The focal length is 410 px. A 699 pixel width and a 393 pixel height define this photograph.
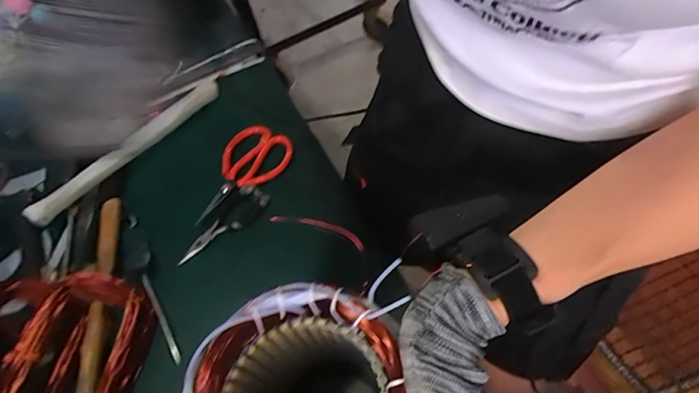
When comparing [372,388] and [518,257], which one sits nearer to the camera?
[518,257]

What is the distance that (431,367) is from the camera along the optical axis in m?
0.227

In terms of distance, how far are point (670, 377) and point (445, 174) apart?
45.0cm

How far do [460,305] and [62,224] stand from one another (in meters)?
0.518

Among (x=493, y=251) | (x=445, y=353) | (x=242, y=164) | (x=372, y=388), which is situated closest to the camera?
(x=445, y=353)

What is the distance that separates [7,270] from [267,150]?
349mm

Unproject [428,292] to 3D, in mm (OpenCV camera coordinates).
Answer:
(50, 61, 264)

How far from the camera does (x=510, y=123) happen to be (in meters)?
0.317

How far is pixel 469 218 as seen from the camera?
291 mm

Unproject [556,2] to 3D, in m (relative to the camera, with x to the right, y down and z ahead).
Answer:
(0.092, -0.086, 0.184)

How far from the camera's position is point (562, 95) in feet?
0.880

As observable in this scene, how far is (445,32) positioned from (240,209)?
34.6 centimetres

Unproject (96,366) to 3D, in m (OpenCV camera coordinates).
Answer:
(-0.255, 0.170, 0.415)

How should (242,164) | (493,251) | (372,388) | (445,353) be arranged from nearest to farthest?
(445,353) < (493,251) < (372,388) < (242,164)

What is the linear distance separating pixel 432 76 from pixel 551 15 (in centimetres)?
14.8

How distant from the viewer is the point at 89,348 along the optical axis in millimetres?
418

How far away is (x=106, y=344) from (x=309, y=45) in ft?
5.551

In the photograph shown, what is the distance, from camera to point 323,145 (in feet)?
1.921

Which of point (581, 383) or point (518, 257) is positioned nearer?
point (518, 257)

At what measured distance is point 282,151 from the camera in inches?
22.50

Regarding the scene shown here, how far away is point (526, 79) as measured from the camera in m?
0.268

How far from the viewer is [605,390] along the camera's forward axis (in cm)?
56.5

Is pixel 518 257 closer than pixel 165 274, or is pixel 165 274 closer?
pixel 518 257
